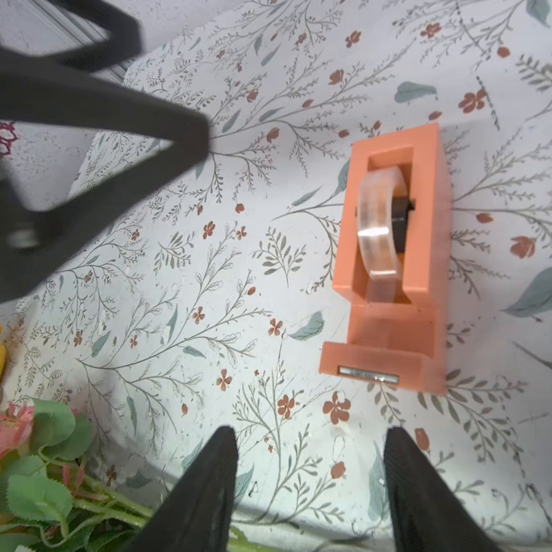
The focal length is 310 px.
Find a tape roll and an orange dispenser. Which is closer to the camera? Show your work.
Tape roll: at (383, 182), depth ≈ 13.0 cm
Orange dispenser: at (386, 313), depth ≈ 15.1 cm
Compare the depths: 13.0 < 15.1
Closer to the camera: tape roll
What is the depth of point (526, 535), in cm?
12.6
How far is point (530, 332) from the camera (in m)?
0.15
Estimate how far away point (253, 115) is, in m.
0.33
